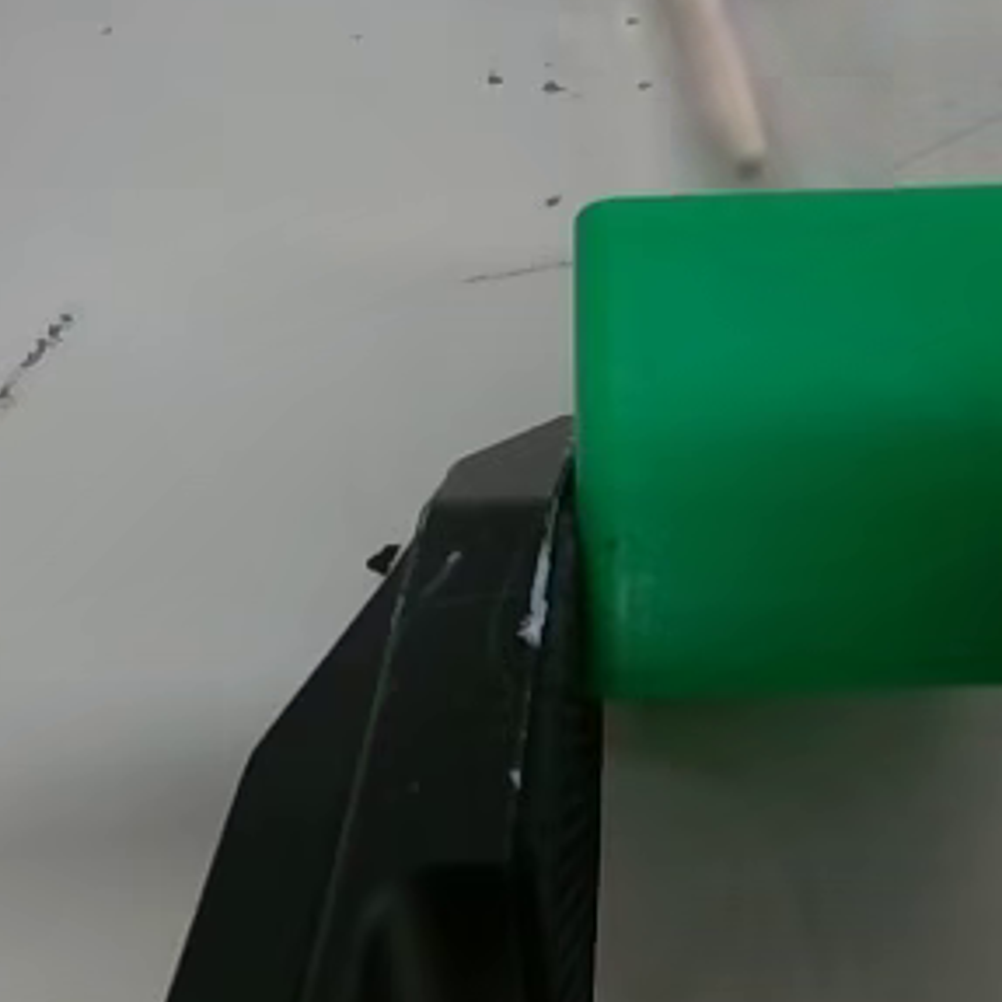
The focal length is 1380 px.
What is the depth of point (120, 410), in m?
0.103
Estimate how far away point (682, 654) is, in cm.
7.6
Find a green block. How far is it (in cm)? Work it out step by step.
Location: (832, 438)
Endpoints: (817, 189), (839, 691)
Span in pixels = √((839 - 817)² + (691 - 189)²) = 502 px
Physical span ≈ 3.0 cm
Distance from the camera = focal length · physical span / span in pixels = 1380 · 3.0 / 502 = 8.2 cm
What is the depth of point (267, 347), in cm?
10.5
